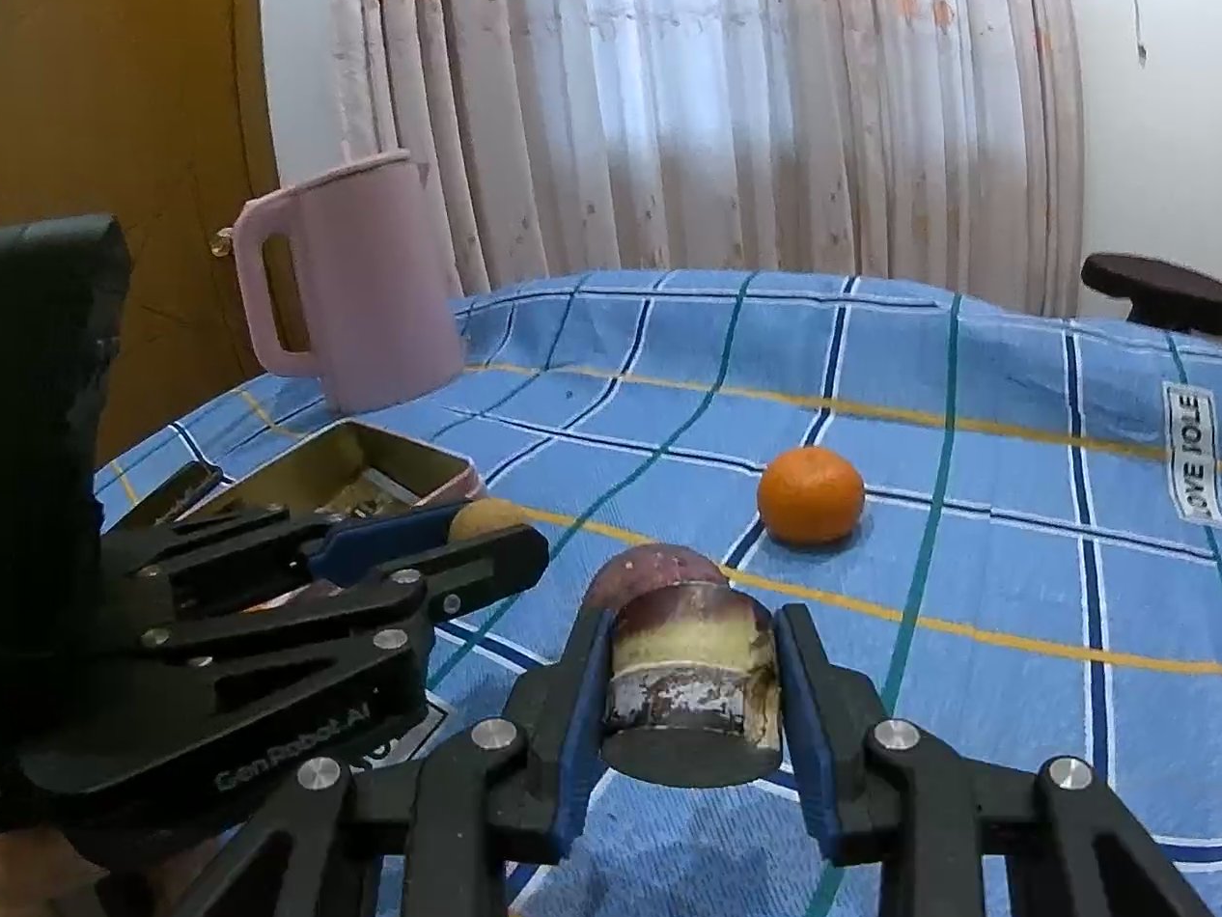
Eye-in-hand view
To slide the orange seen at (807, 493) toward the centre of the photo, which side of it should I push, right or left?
right
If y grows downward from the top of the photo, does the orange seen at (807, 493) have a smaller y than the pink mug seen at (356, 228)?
no
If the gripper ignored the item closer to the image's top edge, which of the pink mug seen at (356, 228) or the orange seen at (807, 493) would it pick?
the orange
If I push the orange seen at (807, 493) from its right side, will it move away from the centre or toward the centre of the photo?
toward the centre
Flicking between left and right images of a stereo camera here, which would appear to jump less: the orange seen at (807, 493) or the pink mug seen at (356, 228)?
the pink mug
